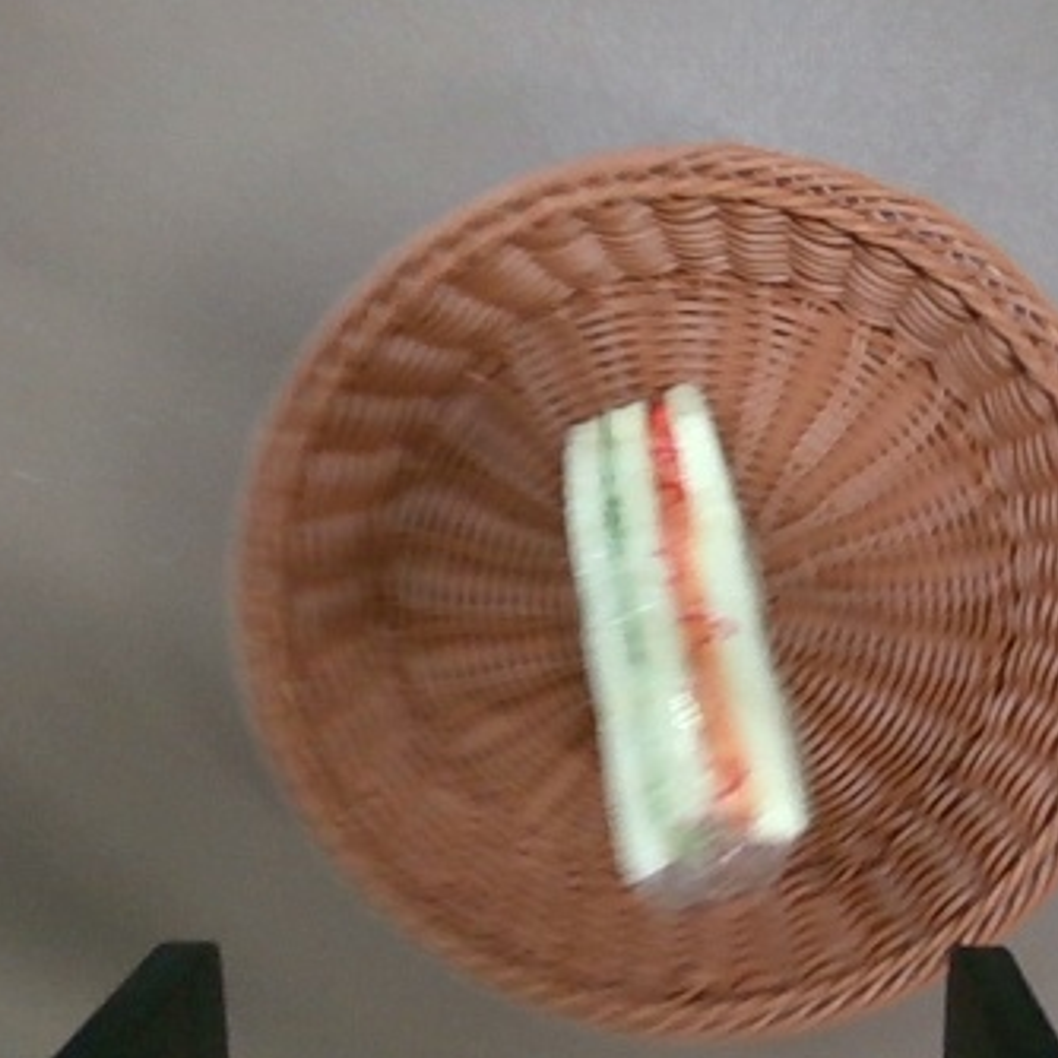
would the wedge located at (685,647) be more than 40mm across
yes
What's farther from the viewpoint: the wedge located at (685,647) or the weave located at (993,581)?
The weave is farther.
Next, the distance between the wedge located at (685,647) and the weave located at (993,581).
I'd say 133mm.
